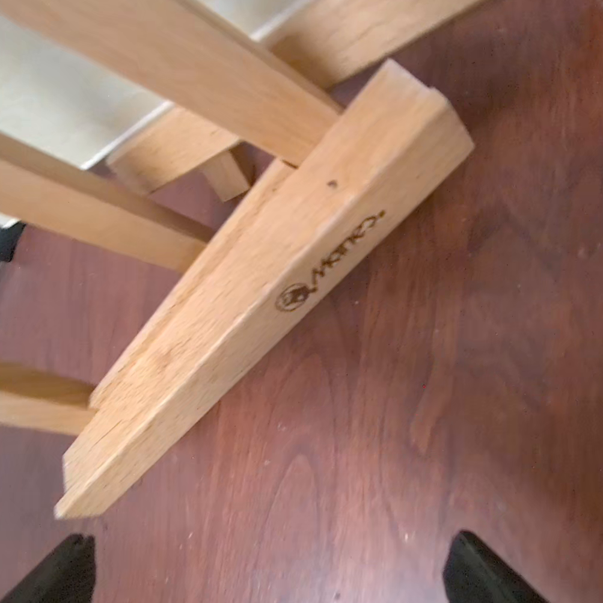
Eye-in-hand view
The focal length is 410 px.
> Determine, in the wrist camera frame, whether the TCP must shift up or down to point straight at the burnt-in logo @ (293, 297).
up
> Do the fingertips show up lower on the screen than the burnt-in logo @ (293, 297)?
yes
